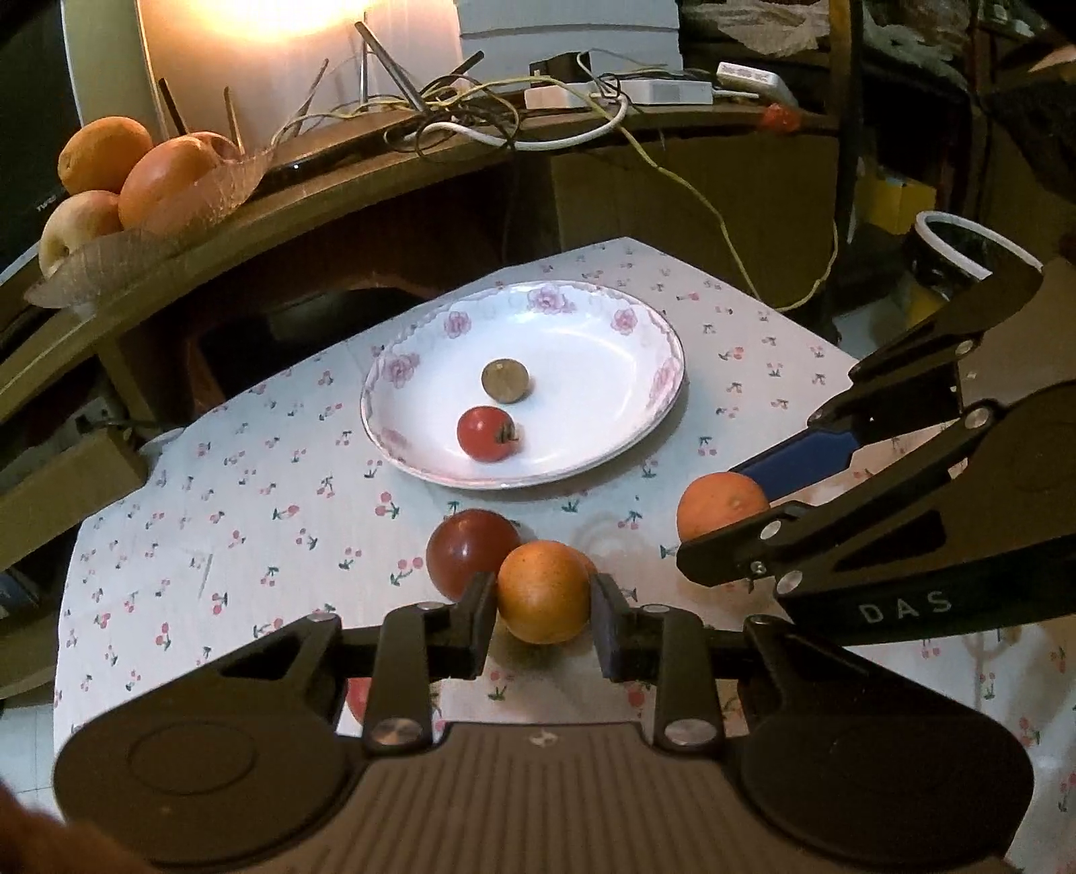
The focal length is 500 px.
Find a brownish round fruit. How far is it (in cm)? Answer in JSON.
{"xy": [506, 382], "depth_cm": 27.8}
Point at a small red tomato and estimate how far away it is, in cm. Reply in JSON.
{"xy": [486, 434], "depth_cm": 24.5}
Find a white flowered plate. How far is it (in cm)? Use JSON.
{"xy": [606, 364], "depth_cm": 30.0}
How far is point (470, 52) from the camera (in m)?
0.526
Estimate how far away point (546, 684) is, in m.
0.184
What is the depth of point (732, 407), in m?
0.270
